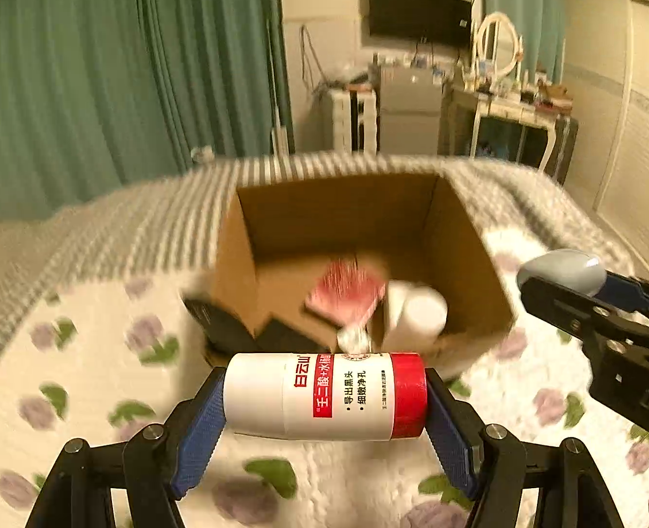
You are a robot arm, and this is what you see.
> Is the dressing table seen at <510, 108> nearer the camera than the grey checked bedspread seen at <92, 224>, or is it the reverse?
grey checked bedspread
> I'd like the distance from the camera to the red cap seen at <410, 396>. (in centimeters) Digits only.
9.4
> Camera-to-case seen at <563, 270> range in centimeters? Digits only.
11.1
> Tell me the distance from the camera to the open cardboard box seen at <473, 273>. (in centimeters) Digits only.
24.3
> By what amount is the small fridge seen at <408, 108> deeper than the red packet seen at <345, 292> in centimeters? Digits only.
128.4
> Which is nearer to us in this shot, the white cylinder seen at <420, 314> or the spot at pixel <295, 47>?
white cylinder seen at <420, 314>
